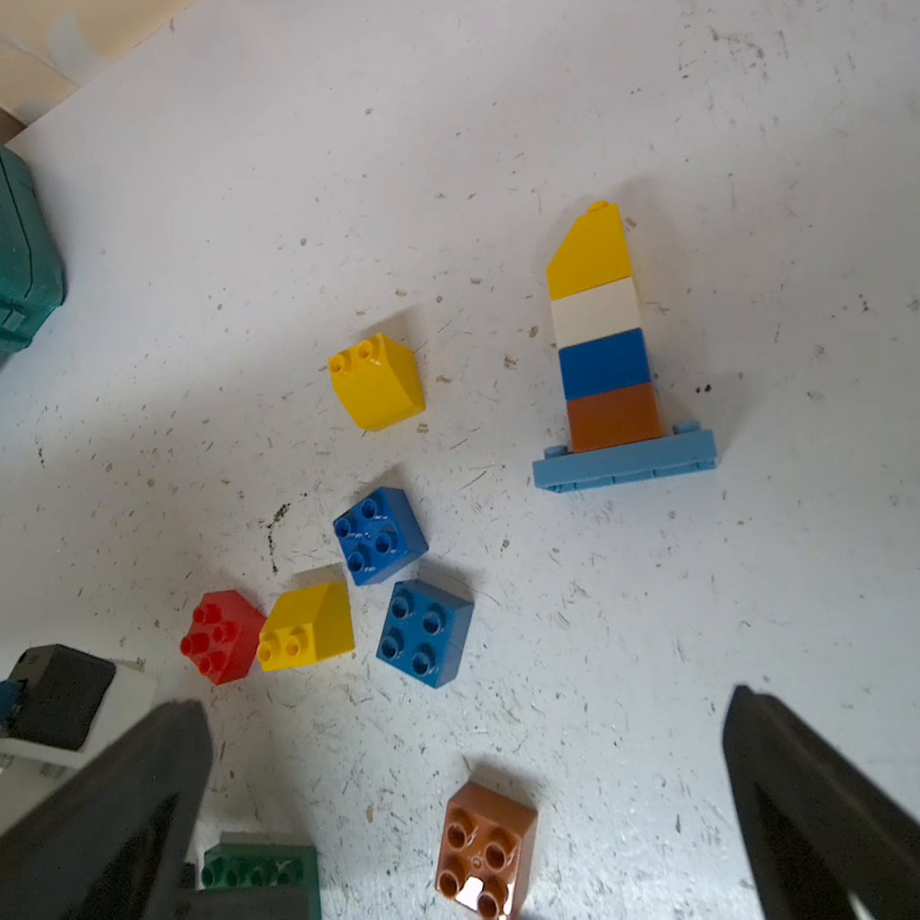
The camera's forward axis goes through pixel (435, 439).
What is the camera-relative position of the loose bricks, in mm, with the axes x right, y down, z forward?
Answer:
(-13, 80, 226)
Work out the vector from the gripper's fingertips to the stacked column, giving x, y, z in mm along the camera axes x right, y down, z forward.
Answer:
(55, -75, 106)
